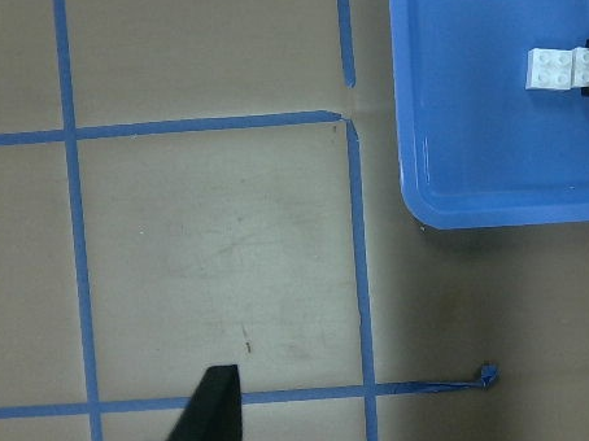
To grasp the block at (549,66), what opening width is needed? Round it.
3 centimeters, roughly.
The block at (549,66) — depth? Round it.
Estimated at 49 centimeters.
